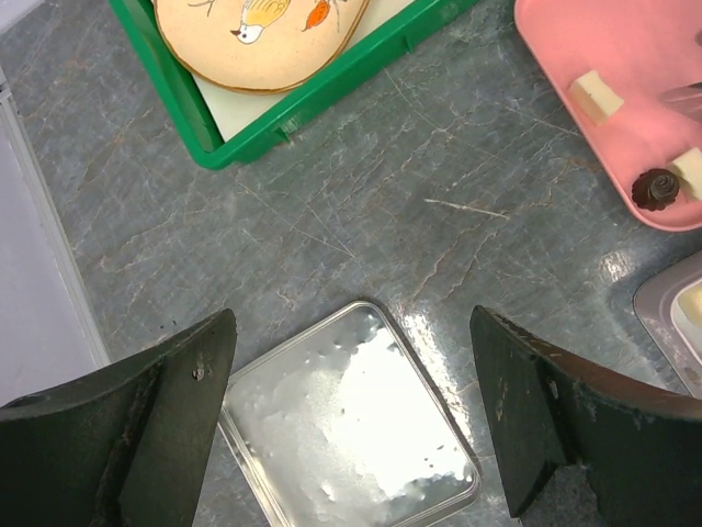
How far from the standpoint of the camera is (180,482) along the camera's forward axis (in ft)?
0.34

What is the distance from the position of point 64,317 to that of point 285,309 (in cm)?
27.0

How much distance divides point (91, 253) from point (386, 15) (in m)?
0.36

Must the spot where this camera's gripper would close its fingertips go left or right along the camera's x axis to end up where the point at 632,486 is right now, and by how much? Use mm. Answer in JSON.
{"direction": "right", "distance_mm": 43}

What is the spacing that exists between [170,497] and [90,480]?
1.34 inches

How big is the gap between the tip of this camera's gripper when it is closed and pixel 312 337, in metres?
0.23

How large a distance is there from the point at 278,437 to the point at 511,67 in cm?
36.7

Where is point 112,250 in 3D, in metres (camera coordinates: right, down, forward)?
(-0.246, -0.014, 0.430)

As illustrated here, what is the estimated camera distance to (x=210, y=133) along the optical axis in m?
0.37

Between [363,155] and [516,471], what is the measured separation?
29.6 centimetres

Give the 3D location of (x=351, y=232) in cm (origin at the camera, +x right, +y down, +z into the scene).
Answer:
(-0.5, -2.8, 36.7)

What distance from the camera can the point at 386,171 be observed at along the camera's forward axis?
1.178 feet

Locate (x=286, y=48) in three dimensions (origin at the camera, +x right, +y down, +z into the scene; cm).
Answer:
(-5.8, -17.9, 35.5)

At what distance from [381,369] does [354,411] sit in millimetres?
43

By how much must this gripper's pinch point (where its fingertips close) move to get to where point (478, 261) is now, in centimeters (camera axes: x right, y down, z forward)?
(9.8, -2.1, 19.2)

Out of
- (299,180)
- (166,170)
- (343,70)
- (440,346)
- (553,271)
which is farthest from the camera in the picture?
(166,170)

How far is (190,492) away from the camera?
0.356 ft

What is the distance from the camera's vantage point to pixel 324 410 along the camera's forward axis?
37.3cm

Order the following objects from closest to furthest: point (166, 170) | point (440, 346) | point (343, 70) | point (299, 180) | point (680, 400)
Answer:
point (680, 400)
point (343, 70)
point (440, 346)
point (299, 180)
point (166, 170)

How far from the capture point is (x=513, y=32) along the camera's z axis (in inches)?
13.10

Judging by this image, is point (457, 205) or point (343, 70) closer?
point (343, 70)

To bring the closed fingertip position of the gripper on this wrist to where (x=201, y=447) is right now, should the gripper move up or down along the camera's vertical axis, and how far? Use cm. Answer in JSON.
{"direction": "down", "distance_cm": 3.1}

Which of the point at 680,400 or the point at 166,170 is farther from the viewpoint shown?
the point at 166,170

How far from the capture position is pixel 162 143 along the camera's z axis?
1.355 feet

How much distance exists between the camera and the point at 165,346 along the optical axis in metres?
0.11

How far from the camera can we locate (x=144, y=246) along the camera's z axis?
0.42 m
